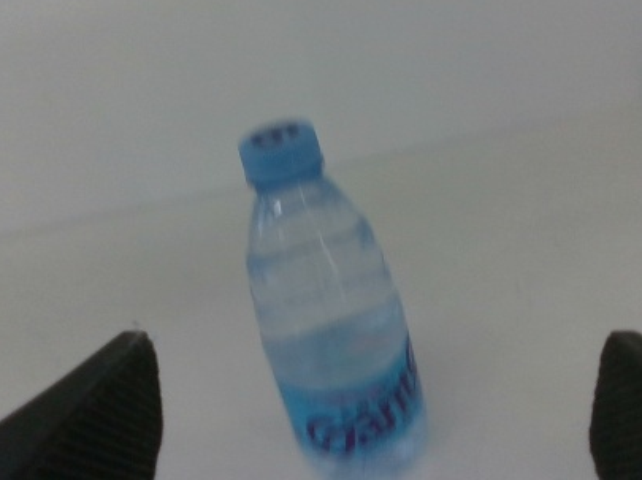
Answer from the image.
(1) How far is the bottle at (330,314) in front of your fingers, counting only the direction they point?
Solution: 157 millimeters
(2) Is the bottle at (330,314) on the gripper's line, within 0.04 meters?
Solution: nope
